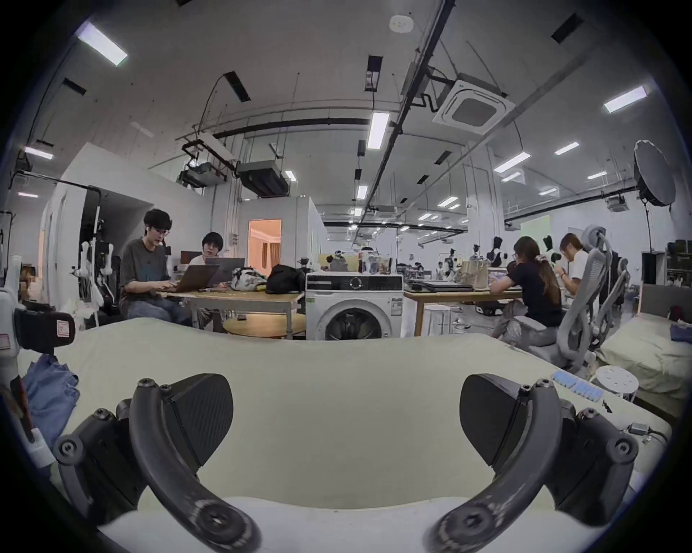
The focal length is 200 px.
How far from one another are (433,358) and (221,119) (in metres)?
6.155

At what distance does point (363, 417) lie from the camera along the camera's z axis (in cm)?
37.2

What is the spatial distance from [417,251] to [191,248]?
7.890 metres

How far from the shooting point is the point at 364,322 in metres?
1.259

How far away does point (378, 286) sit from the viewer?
1195 millimetres

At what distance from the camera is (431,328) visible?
2.185 meters

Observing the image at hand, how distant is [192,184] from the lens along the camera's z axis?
447.6cm

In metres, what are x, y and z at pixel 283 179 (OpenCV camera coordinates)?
(-1.841, -2.903, 5.473)

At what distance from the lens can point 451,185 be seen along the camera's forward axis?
665.3cm

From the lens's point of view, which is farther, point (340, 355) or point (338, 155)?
point (338, 155)

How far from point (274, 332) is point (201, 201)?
5.711m

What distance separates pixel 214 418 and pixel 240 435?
13.24 inches

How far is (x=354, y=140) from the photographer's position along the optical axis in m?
5.813

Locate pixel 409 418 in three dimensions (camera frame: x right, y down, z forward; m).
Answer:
(0.137, 0.303, 0.356)

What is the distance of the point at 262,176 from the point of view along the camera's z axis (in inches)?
181.45

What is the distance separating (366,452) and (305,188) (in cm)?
888.3

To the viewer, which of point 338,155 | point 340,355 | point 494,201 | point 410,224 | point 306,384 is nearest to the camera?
point 306,384

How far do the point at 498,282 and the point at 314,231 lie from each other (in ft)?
21.198

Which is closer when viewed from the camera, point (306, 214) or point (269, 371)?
point (269, 371)

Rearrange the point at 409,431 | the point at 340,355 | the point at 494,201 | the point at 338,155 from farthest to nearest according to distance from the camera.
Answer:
the point at 338,155 > the point at 494,201 > the point at 340,355 > the point at 409,431

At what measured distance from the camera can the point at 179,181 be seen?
4.004 meters

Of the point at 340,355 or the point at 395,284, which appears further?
the point at 395,284

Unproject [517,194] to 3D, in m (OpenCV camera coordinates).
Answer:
(6.848, -3.264, 5.837)
